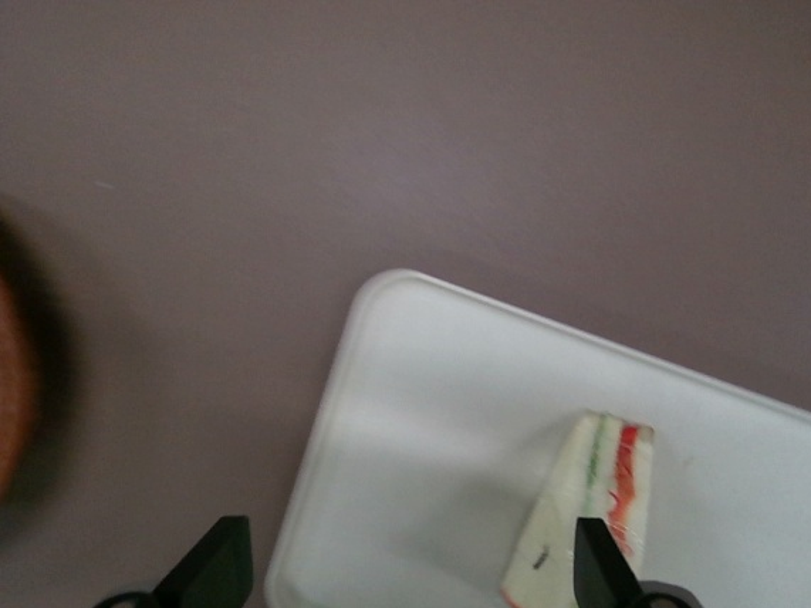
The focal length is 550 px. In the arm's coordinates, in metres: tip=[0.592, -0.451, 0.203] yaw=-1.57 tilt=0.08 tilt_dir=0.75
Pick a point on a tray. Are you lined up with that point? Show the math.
Tray: at (426, 399)
Spot straight below the gripper: (455, 396)
Error right in the image ≈ -0.019 m
Error up in the image ≈ -0.002 m
Image right, in the arm's axes = (cos(yaw), sin(yaw)) = (cos(-1.57), sin(-1.57)) = (0.001, -1.000)
Image up, in the arm's axes = (-sin(yaw), cos(yaw)) = (1.000, 0.001)
Move = error right × image right + error up × image up = -0.019 × (0.001, -1.000) + (-0.002) × (1.000, 0.001) = (-0.002, 0.019) m
New position = tip + move = (0.592, -0.451) + (-0.002, 0.019) = (0.590, -0.432) m
Distance to move = √((-0.002)² + 0.019²) = 0.019 m
Lined up (within 0.02 m)? 0.019 < 0.02, so yes
